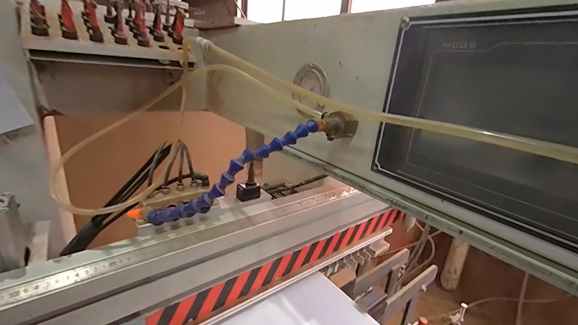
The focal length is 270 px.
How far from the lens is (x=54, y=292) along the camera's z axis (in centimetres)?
34.4

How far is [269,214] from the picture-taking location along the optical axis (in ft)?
1.78

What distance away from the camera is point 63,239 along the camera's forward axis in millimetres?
602

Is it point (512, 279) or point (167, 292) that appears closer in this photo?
point (167, 292)

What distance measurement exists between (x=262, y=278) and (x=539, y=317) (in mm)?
1930

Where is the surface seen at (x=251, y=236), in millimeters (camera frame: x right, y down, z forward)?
(-71, 140, 516)

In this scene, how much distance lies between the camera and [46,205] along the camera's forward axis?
0.56 metres

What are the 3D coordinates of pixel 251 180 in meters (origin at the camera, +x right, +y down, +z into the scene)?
(-0.113, 0.053, 0.828)

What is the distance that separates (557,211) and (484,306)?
76.82 inches

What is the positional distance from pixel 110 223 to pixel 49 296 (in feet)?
0.70

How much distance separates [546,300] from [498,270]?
24.8 cm

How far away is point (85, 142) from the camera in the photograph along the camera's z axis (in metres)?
0.49

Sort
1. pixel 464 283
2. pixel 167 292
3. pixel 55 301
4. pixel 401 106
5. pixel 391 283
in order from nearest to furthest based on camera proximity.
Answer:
1. pixel 401 106
2. pixel 55 301
3. pixel 167 292
4. pixel 391 283
5. pixel 464 283

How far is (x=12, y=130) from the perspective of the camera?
1.609ft

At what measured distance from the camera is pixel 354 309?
58.7cm

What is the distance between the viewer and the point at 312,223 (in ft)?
2.03

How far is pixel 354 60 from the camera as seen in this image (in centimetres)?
34.0

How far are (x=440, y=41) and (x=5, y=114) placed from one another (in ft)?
2.21

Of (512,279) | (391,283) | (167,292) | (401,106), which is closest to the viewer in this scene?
(401,106)

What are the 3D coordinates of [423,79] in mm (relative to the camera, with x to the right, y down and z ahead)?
(132, -81, 267)

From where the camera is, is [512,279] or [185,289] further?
[512,279]

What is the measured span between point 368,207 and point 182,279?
50.4cm
